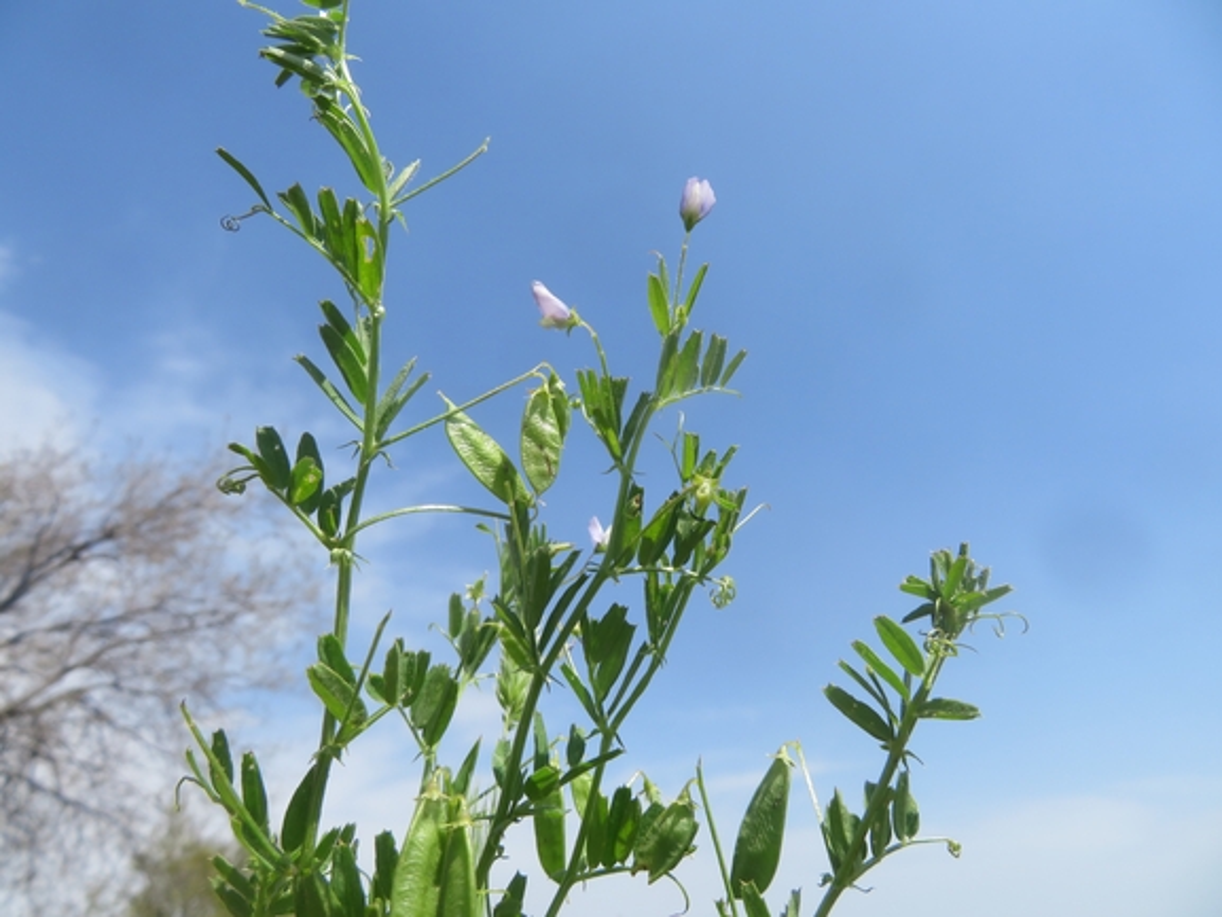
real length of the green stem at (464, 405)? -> Approximately 33 millimetres
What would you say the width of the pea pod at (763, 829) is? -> Approximately 8 millimetres
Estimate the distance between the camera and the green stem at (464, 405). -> Approximately 232 millimetres
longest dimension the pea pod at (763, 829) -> Approximately 27 millimetres
